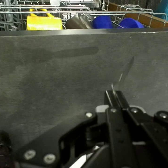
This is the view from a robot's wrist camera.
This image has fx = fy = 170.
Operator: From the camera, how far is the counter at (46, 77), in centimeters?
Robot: I'd say 38.3 cm.
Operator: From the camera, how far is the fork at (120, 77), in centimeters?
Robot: I'd say 44.8 cm.
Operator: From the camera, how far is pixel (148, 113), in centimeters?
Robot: I'd say 56.3 cm.
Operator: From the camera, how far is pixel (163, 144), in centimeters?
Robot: I'd say 8.5 cm.
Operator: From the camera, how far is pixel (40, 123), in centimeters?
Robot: I'd say 44.8 cm.
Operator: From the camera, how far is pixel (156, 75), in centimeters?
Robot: I'd say 48.1 cm.
